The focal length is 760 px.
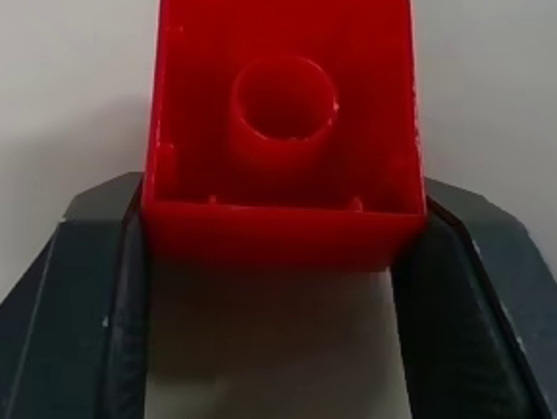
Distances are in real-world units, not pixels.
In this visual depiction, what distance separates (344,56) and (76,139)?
0.038 m

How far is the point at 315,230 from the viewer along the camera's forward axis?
0.295 ft

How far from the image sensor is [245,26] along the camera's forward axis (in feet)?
0.327

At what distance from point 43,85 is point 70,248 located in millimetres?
39

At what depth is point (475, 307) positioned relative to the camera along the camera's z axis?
2.93 inches

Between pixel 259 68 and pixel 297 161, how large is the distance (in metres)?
0.012

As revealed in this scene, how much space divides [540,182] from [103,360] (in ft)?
0.222

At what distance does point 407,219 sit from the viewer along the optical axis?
0.087 metres

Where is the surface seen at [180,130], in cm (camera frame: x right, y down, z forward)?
(-1.3, -1.0, 9.8)

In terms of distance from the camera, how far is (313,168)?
9.5 cm

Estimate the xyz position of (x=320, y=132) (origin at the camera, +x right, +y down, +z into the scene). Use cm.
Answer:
(0.5, -0.9, 8.9)

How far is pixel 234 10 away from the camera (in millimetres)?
100

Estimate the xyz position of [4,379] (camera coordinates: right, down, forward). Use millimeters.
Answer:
(-24, 15, 65)

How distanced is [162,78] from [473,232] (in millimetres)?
42

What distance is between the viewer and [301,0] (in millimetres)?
99

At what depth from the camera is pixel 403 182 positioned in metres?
0.090

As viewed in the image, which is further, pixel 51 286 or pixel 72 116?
pixel 72 116

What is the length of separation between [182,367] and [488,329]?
0.039 metres

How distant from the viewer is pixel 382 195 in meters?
0.092
